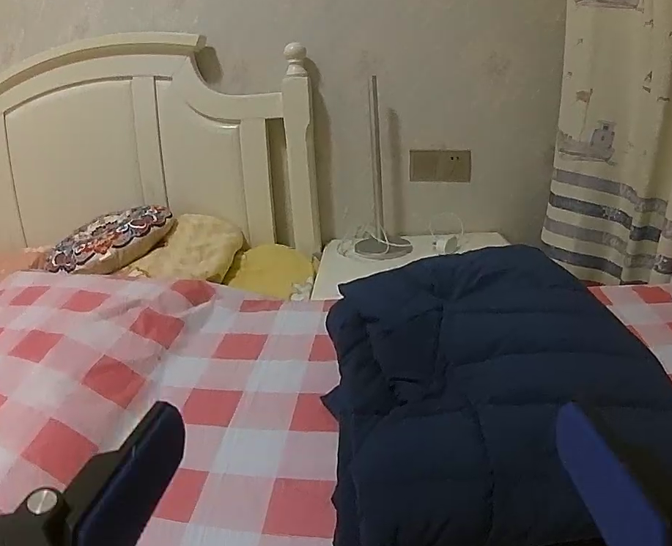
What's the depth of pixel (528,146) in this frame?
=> 120.3 cm.
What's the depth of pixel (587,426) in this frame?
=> 8.8 cm.
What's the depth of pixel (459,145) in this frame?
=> 122.1 cm.
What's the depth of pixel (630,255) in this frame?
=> 79.3 cm.
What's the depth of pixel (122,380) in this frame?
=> 43.7 cm.
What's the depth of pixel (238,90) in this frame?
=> 120.2 cm.
